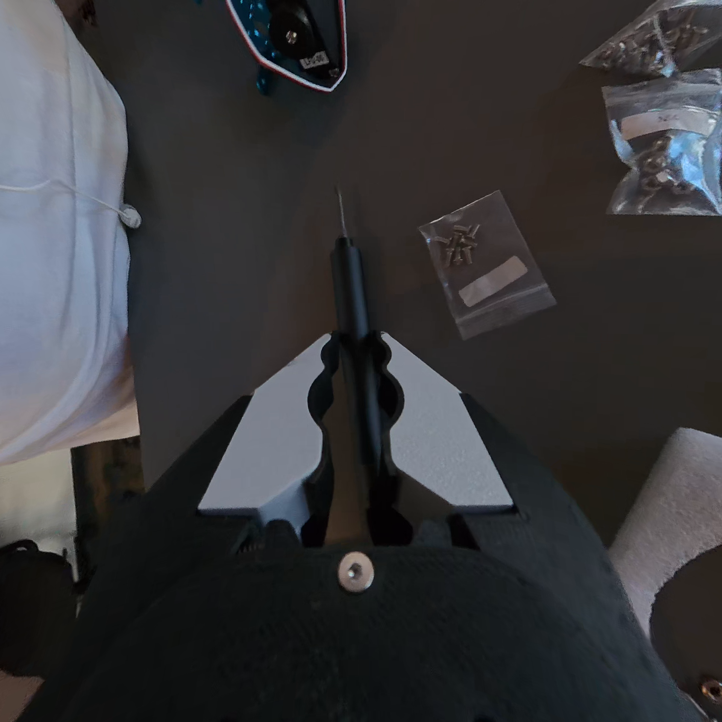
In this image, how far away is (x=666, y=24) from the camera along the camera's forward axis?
0.119 m

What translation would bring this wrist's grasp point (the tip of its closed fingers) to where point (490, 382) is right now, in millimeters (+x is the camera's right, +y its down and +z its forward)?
(61, 23, -14)

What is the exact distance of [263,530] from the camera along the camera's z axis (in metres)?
0.063

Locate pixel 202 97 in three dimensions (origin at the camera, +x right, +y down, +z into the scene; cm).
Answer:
(-11.2, -18.6, 21.4)

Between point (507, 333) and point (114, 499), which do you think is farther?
point (114, 499)

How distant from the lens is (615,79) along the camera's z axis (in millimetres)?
131

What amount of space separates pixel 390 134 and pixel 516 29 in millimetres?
72

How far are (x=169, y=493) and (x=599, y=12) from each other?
0.809 ft

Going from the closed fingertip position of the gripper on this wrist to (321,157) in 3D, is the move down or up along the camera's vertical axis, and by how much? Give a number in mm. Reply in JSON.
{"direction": "up", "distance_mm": 106}

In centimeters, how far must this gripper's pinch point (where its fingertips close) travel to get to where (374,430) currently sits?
4.8

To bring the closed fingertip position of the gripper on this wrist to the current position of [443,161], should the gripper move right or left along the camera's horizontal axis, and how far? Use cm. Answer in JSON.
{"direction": "right", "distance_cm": 4.4}

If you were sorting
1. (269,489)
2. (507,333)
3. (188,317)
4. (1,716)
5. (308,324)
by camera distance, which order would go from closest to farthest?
1. (269,489)
2. (507,333)
3. (308,324)
4. (188,317)
5. (1,716)

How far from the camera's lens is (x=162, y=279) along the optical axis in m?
0.215

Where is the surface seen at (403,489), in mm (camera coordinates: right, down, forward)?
(10, 30, 70)

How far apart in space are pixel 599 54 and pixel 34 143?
298mm

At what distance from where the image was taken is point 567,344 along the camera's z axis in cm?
13.1

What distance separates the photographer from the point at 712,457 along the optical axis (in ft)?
0.338

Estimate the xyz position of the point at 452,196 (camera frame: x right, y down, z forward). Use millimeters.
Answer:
(46, -82, 151)

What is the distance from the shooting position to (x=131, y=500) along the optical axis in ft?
4.975

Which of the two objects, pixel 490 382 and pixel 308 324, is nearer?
pixel 490 382

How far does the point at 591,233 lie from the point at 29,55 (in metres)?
0.327

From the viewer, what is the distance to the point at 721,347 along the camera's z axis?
0.114 m

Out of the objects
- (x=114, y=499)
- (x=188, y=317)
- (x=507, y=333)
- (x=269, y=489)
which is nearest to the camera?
(x=269, y=489)

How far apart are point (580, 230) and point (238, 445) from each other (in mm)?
159

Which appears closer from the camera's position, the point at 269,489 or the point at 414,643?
the point at 414,643

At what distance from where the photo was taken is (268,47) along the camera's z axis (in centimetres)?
17.5

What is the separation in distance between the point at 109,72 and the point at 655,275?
40.8 cm
